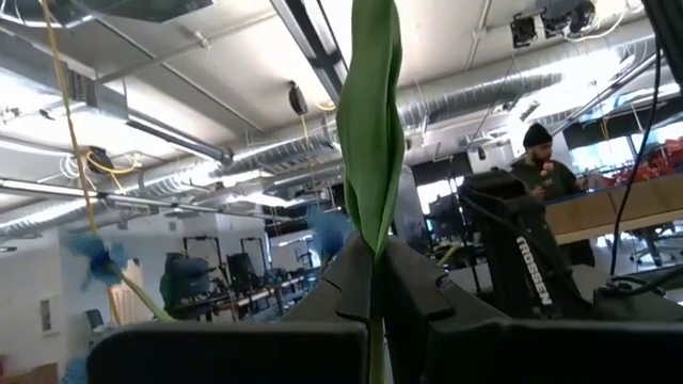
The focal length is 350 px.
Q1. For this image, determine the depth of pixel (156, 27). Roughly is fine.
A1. 2.5 m

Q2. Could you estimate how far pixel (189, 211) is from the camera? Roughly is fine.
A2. 4.9 m

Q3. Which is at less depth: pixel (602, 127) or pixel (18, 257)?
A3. pixel (18, 257)

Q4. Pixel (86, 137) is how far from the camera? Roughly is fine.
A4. 3.4 m

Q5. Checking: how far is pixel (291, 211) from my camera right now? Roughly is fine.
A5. 5.2 m

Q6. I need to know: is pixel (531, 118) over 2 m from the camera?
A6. yes

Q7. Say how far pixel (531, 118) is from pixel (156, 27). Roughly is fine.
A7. 4.8 m

